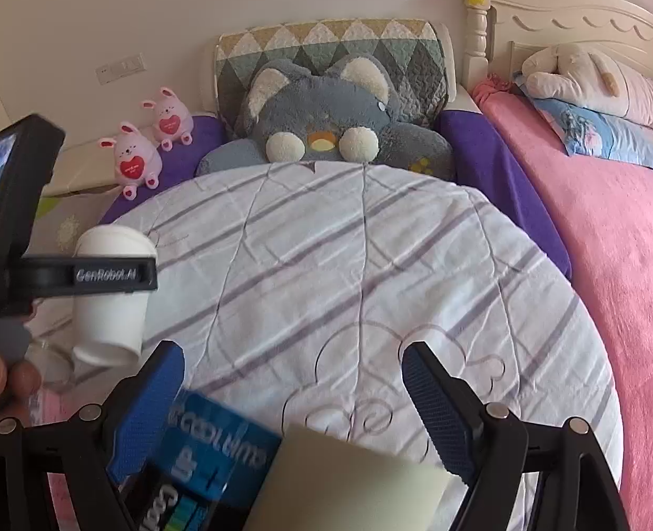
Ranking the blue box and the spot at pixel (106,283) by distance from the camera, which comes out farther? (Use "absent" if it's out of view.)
spot at pixel (106,283)
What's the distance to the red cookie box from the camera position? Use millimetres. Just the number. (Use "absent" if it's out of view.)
absent
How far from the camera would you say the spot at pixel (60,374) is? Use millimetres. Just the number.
165
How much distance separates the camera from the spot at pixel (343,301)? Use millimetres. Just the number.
232
